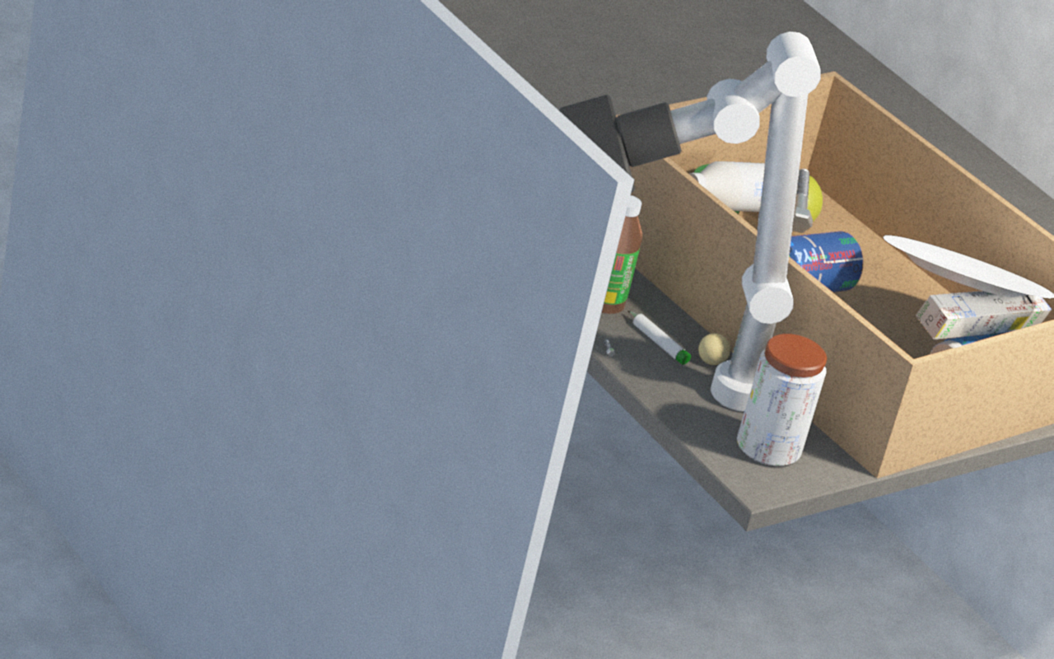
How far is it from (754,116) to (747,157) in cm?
65.6

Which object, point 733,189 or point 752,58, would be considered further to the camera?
point 752,58

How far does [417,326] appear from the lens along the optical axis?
11.293 ft

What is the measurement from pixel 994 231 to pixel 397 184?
93.7 cm

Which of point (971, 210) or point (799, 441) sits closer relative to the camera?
point (799, 441)

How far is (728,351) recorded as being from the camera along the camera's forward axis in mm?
3779

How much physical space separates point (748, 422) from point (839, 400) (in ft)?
0.441

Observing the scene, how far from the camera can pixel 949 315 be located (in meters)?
3.748

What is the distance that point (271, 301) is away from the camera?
12.205 ft

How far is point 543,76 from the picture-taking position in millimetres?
4348

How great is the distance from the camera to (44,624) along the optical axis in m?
4.186

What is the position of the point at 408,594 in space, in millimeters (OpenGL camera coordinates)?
(-142, -315, -3565)

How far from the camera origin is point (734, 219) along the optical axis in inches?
148.57

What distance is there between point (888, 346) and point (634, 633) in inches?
38.42

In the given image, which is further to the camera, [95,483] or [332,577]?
[95,483]

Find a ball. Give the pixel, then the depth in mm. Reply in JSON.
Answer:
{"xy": [714, 349], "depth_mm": 3769}

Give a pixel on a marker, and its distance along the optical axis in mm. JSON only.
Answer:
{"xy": [660, 338], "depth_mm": 3798}

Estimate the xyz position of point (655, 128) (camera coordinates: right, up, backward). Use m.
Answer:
(0.149, 0.234, -3.483)

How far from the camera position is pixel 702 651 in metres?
4.422
